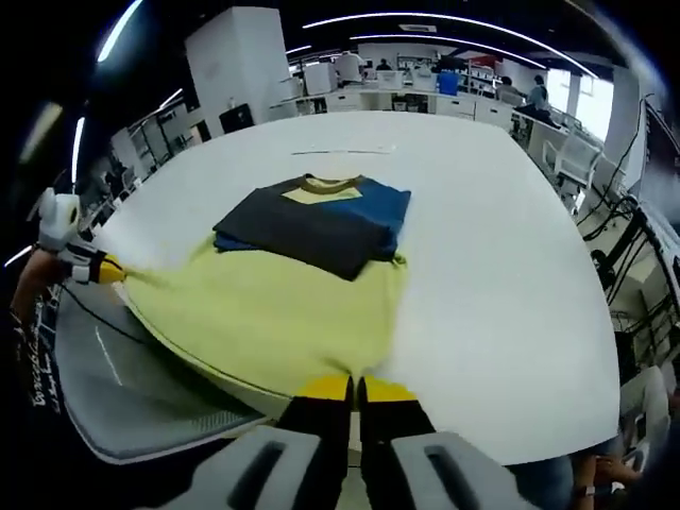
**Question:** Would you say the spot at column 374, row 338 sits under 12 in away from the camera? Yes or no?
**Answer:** yes

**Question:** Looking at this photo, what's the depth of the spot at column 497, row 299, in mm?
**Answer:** The camera is 223 mm from the spot at column 497, row 299.

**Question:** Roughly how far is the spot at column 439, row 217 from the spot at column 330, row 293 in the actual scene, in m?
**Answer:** Approximately 0.209 m.

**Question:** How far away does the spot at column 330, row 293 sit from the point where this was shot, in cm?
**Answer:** 24.4 cm.

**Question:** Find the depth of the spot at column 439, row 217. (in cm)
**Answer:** 32.4 cm, roughly.

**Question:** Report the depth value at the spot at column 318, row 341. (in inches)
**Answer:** I'd estimate 7.7 in.

